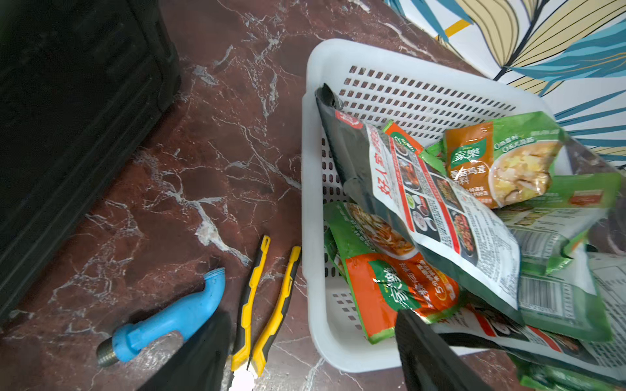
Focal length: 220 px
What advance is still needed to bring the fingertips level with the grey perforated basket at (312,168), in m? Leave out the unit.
0.104
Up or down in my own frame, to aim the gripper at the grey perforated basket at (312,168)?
up
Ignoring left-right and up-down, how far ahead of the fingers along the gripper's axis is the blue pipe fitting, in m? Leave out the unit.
0.069
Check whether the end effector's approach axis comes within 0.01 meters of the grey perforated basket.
Nope.
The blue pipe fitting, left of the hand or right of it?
left
